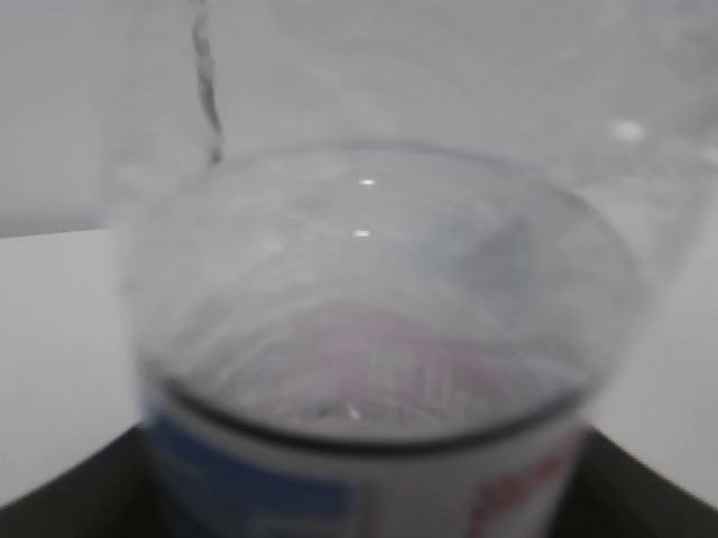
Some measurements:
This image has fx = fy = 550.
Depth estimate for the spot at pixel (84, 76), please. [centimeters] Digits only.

29.6

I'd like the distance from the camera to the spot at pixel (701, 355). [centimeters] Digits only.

23.2

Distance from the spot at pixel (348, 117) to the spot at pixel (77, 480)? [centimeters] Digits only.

28.4

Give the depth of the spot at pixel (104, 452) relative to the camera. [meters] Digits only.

0.084

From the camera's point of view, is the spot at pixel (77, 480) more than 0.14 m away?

No

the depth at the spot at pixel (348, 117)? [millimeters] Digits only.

335

